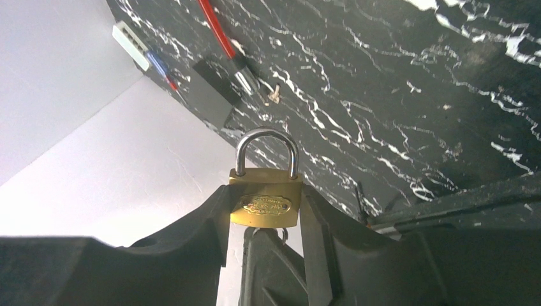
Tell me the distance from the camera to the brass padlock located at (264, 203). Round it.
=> 14 cm
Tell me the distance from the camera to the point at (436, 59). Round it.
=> 23 cm
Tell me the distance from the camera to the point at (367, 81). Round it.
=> 30 cm
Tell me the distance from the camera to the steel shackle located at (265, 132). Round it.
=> 13 cm
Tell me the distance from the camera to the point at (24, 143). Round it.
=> 65 cm
